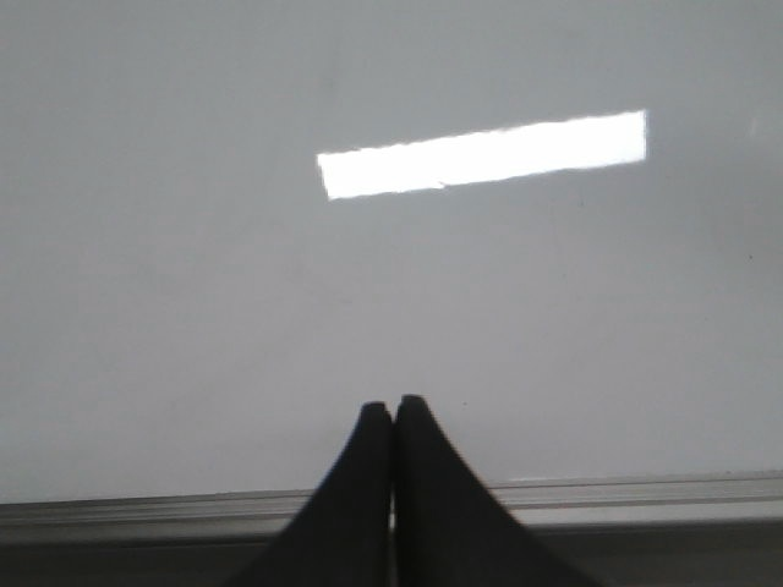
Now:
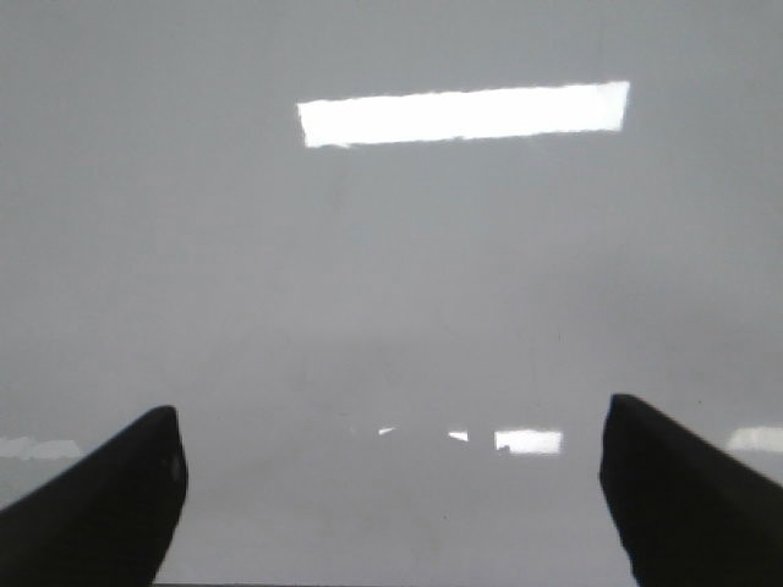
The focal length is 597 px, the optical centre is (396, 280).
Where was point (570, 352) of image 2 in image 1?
[597, 217]
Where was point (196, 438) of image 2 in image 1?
[188, 338]
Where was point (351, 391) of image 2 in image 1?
[356, 278]
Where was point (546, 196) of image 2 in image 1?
[556, 58]
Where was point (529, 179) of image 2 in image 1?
[536, 43]
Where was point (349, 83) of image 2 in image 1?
out of view
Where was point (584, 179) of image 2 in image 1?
[596, 37]
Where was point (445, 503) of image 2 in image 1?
[467, 390]
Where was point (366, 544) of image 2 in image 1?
hidden
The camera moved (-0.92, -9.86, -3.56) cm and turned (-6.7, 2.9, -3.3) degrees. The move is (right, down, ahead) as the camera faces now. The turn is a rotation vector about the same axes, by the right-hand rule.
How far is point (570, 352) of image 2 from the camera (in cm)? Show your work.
In image 1: (597, 217)
Lens distortion: small
Corrected for the turn = (597, 217) rotated by (6.7, -2.9, 3.3) degrees = (572, 158)
Parallax in y = 158 - 352 = -194 px
Pixels from centre = 158 - 280 = -122 px
Depth = (focal length × move down - pixels from centre × move ahead) / parallax = (597 × (-9.86) - (-122) × (-3.56)) / (-194) = (-5886.42 - 434.32) / (-194) = -6320.74 / (-194) = 32.6 cm
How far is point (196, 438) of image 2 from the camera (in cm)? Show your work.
In image 1: (188, 338)
Lens distortion: small
Corrected for the turn = (188, 338) rotated by (6.7, -2.9, 3.3) degrees = (153, 255)
Parallax in y = 255 - 438 = -183 px
Pixels from centre = 255 - 280 = -25 px
Depth = (focal length × move down - pixels from centre × move ahead) / parallax = (597 × (-9.86) - (-25) × (-3.56)) / (-183) = (-5886.42 - 89) / (-183) = -5975.42 / (-183) = 32.7 cm
